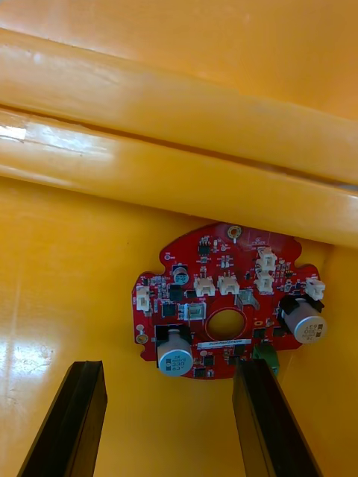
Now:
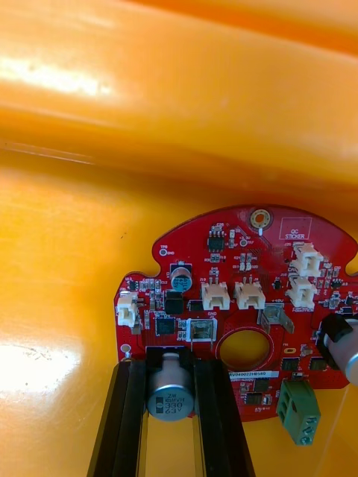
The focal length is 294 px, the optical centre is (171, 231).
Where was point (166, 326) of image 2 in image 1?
[170, 310]
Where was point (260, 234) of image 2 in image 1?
[234, 242]
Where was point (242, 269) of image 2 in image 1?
[222, 267]
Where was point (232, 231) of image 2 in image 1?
[215, 241]
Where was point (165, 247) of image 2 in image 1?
[169, 254]
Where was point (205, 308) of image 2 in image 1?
[198, 295]
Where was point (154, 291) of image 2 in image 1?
[160, 284]
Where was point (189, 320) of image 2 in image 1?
[186, 304]
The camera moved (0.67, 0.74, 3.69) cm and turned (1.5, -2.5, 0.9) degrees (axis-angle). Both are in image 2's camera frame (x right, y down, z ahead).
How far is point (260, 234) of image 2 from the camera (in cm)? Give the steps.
Match in image 1: (234, 242)
Lens distortion: small
Without the rotation = (234, 242) rotated by (-1.5, 2.5, -0.9) degrees = (248, 249)
Parallax in y = 249 − 234 = 15 px
Pixels from centre = 249 − 231 = 18 px
Depth = (focal length × move down − pixels from centre × move ahead) ÷ parallax = (294 × 0.74 − 18 × 3.69) ÷ 15 = (217.56 − 66.42) ÷ 15 = 151.14 ÷ 15 = 10.1 cm
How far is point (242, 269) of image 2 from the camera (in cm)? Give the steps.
Match in image 1: (222, 267)
Lens distortion: small
Without the rotation = (222, 267) rotated by (-1.5, 2.5, -0.9) degrees = (236, 274)
Parallax in x = 236 − 242 = -6 px, too small to triangulate
Estimated depth ≈ 10.0 cm
